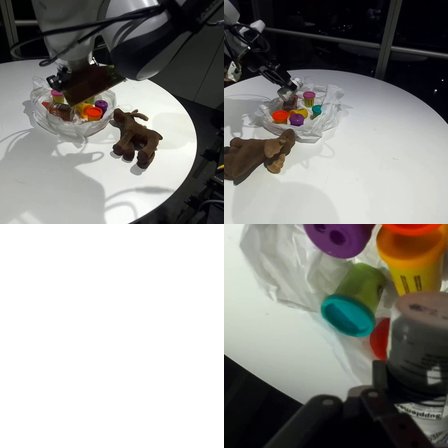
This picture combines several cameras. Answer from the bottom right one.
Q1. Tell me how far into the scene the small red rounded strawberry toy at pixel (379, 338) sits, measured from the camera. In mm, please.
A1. 308 millimeters

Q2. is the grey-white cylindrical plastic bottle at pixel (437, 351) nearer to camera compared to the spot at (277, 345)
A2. yes

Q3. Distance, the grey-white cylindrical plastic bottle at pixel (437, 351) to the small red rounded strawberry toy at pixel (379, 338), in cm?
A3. 18.3 centimeters

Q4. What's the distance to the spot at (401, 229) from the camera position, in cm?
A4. 16.5 centimeters

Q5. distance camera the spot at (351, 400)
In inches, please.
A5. 5.1 inches

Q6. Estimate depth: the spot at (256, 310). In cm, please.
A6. 46.7 centimeters

